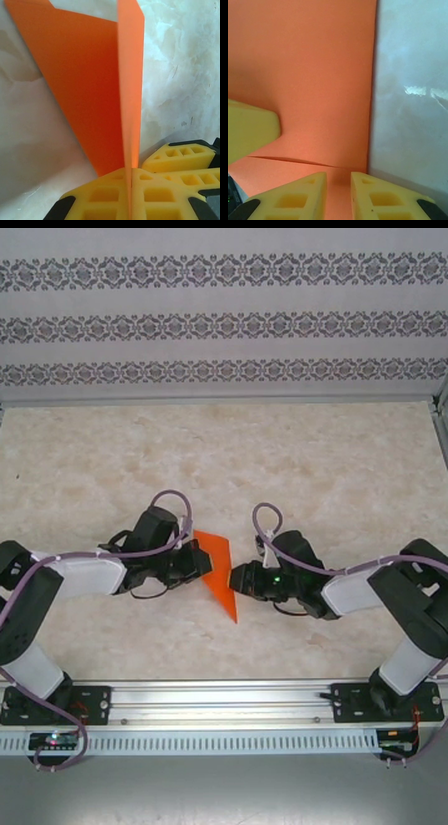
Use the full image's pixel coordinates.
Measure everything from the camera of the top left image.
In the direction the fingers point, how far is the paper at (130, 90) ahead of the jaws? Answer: 4.6 centimetres from the fingertips.
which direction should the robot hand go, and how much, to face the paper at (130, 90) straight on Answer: The offset is 0.1 centimetres left and 3.1 centimetres up.
